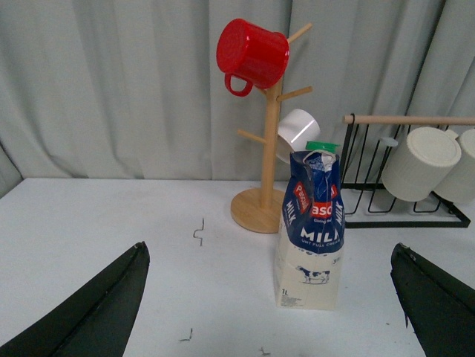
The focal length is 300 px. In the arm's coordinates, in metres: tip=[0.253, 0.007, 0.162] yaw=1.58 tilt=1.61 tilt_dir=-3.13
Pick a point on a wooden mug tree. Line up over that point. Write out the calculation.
Wooden mug tree: at (256, 207)
Where the gripper would land: below the image
Offset right in the image ≈ 0.034 m
Offset up in the image ≈ 0.369 m
Image right, in the arm's axes = (cos(yaw), sin(yaw)) = (cos(1.58), sin(1.58)) = (-0.009, 1.000)
Image up, in the arm's axes = (-sin(yaw), cos(yaw)) = (-1.000, -0.009)
Move = offset right * image right + offset up * image up = 0.034 * (-0.009, 1.000) + 0.369 * (-1.000, -0.009) = (-0.369, 0.031) m
Goal = tip + move = (0.253, 0.007) + (-0.369, 0.031) = (-0.116, 0.038) m
Length of the move = sqrt((-0.369)^2 + 0.031^2) = 0.370 m
Lined up before the move (within 0.02 m)? 0.370 >= 0.02, so no
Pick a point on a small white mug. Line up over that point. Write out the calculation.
Small white mug: at (299, 128)
Where the gripper would land: below the image
Offset right in the image ≈ 0.095 m
Offset up in the image ≈ 0.382 m
Image right, in the arm's axes = (cos(yaw), sin(yaw)) = (cos(1.58), sin(1.58)) = (-0.009, 1.000)
Image up, in the arm's axes = (-sin(yaw), cos(yaw)) = (-1.000, -0.009)
Move = offset right * image right + offset up * image up = 0.095 * (-0.009, 1.000) + 0.382 * (-1.000, -0.009) = (-0.383, 0.092) m
Goal = tip + move = (0.253, 0.007) + (-0.383, 0.092) = (-0.130, 0.099) m
Length of the move = sqrt((-0.383)^2 + 0.092^2) = 0.394 m
Lined up before the move (within 0.02 m)? 0.394 >= 0.02, so no
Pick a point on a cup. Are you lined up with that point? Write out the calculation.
Cup: at (251, 52)
Where the gripper would land: below the image
Offset right in the image ≈ 0.007 m
Offset up in the image ≈ 0.301 m
Image right, in the arm's axes = (cos(yaw), sin(yaw)) = (cos(1.58), sin(1.58)) = (-0.009, 1.000)
Image up, in the arm's axes = (-sin(yaw), cos(yaw)) = (-1.000, -0.009)
Move = offset right * image right + offset up * image up = 0.007 * (-0.009, 1.000) + 0.301 * (-1.000, -0.009) = (-0.301, 0.004) m
Goal = tip + move = (0.253, 0.007) + (-0.301, 0.004) = (-0.048, 0.011) m
Length of the move = sqrt((-0.301)^2 + 0.004^2) = 0.301 m
Lined up (within 0.02 m)? 0.301 >= 0.02, so no
